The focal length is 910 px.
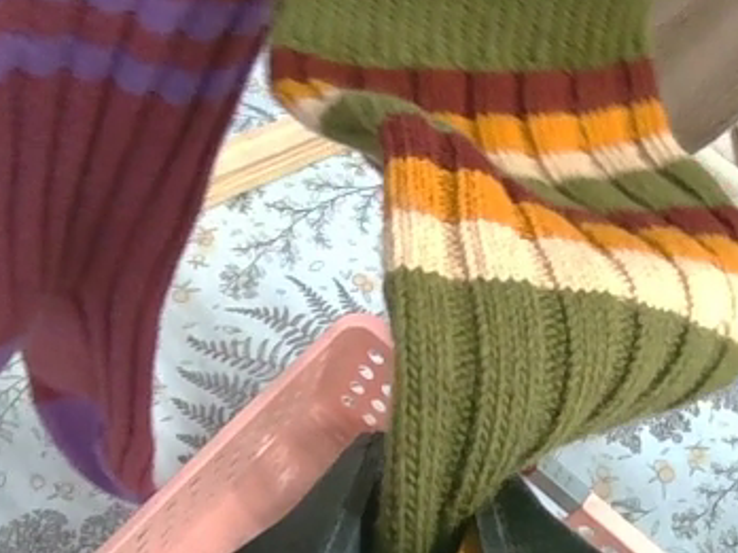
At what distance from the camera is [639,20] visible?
0.135m

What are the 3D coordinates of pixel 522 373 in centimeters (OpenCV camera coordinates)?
(1.9, 1.2, 11.1)

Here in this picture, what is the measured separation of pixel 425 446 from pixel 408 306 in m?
0.017

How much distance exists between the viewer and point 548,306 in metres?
0.115

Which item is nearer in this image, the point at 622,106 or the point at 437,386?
the point at 437,386

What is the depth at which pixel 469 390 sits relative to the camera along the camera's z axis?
11.0cm

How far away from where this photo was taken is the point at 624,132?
13.9 cm

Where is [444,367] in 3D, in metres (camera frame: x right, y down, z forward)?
(0.009, 0.011, 0.110)

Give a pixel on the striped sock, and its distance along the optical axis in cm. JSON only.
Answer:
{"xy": [533, 240], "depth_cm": 12.1}

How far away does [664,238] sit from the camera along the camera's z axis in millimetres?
129

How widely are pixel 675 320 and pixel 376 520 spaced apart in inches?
1.91

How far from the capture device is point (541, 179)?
137 millimetres

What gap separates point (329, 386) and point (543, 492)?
0.124 m

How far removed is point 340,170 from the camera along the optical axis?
59.7cm

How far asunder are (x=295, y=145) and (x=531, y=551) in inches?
20.42

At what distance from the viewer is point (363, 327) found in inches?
17.23

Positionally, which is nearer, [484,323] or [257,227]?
[484,323]

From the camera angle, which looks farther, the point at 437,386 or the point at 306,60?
the point at 306,60
